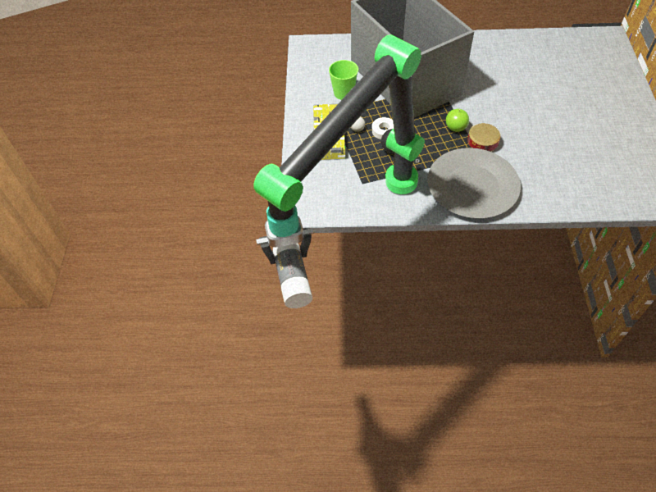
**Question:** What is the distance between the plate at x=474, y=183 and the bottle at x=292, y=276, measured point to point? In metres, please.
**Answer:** 0.61m

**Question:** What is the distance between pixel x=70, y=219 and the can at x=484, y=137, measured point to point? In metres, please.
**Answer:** 1.81m

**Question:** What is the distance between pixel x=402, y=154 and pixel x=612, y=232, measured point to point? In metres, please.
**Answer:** 1.00m

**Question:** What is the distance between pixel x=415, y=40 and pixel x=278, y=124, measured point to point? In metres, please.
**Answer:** 1.15m

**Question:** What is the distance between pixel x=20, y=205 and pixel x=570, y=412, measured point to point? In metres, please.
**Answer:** 2.05m

